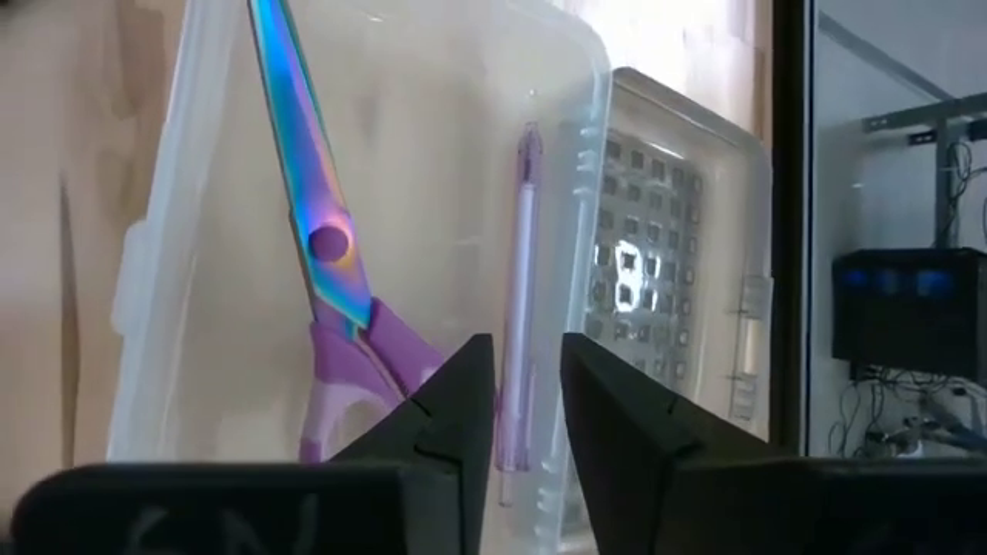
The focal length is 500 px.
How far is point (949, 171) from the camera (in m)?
2.47
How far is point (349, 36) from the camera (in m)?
0.17
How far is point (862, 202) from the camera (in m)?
2.42
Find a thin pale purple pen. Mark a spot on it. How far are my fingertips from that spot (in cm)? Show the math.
Where the fingertips would meet: pixel (541, 362), depth: about 10.9 cm
Thin pale purple pen: pixel (522, 293), depth: about 19.3 cm
Ahead = object depth - fingertip depth = 19.3 - 10.9 = 8.4 cm
Right of the fingertips: about 0.1 cm
Down from the fingertips: about -1.2 cm
Straight-line distance = sqrt(ahead^2 + right^2 + down^2) = sqrt(8.4^2 + 0.1^2 + (-1.2)^2) = 8.5 cm
